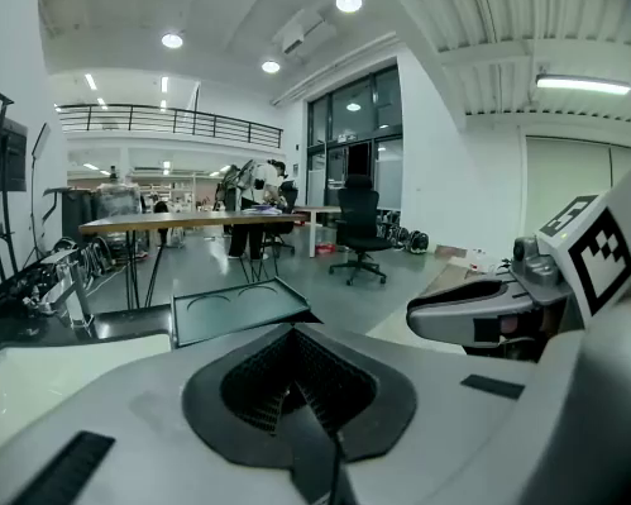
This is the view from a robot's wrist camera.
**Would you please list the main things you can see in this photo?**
Table, wheeled chair, tray, windows, railing, ceiling lights, black-and-white marker, robot parts

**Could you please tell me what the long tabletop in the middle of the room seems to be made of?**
Wood

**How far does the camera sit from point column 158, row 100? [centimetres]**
about 404cm

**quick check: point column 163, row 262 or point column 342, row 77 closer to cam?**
point column 163, row 262

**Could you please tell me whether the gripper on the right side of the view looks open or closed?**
It appears closed, though partly hidden

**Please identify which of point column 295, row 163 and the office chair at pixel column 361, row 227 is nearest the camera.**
the office chair at pixel column 361, row 227

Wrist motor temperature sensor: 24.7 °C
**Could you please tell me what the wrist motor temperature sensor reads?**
24.7 °C

